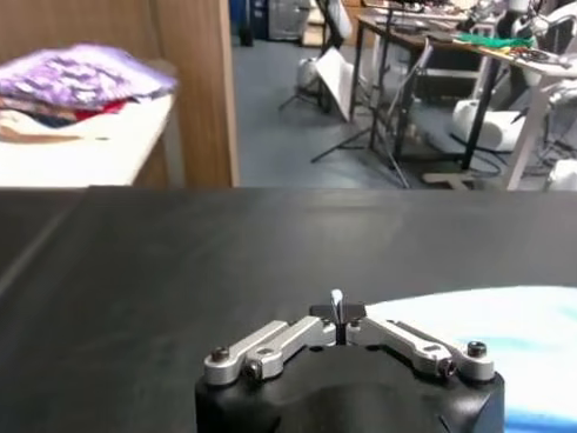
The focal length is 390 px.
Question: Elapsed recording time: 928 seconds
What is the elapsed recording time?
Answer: 928 seconds

Question: Quick one: depth of the point at pixel 568,341?
Answer: 0.303 meters

Question: camera to the surface at 192,319 distance pls
Answer: 0.334 meters

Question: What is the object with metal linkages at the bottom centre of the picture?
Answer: A robotic gripper

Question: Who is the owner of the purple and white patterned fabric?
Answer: The photo does not show who owns the patterned fabric, so I cannot tell.

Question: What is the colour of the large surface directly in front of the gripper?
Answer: The large surface in front of the gripper is black or very dark grey.

